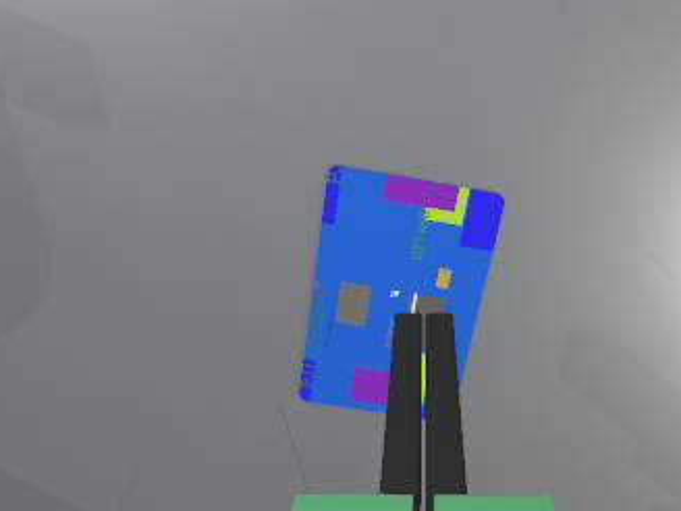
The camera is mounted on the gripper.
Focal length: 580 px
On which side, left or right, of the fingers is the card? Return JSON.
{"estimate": "left"}
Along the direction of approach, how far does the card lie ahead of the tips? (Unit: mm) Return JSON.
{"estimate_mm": 59}
